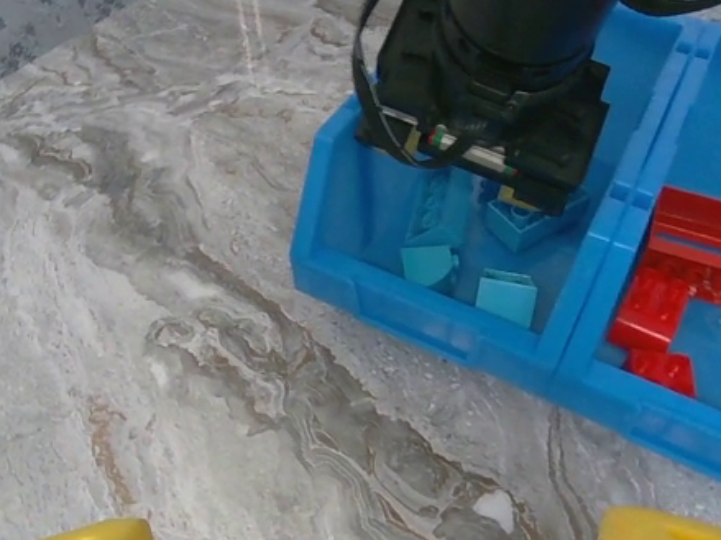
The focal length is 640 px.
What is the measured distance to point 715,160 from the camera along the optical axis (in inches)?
16.58

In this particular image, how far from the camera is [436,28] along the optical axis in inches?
10.51

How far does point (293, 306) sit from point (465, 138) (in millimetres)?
168

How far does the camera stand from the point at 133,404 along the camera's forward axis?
356mm

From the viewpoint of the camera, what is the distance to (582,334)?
0.293 meters

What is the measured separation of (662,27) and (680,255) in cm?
13.9

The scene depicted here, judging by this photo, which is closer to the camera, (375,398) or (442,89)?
(442,89)

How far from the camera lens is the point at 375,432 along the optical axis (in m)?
0.342

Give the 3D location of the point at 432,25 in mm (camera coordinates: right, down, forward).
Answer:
(31, -106, 283)

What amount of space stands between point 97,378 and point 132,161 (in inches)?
7.36

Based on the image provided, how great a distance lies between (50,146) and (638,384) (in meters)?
0.446

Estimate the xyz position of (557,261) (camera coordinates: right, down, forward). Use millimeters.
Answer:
(125, -5, 407)

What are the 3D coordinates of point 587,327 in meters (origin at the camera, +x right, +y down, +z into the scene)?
(0.104, 0.026, 0.290)

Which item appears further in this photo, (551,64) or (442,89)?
(442,89)

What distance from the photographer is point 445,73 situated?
260 mm

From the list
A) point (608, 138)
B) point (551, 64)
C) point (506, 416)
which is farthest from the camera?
point (608, 138)

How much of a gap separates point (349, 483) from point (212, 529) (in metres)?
0.071

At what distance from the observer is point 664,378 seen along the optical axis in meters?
0.334

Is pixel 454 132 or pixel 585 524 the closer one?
pixel 454 132

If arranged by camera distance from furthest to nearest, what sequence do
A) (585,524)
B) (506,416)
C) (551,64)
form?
(506,416) > (585,524) > (551,64)

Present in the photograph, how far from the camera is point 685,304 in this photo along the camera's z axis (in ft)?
1.198

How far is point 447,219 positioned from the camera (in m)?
0.397

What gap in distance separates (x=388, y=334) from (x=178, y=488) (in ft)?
0.475
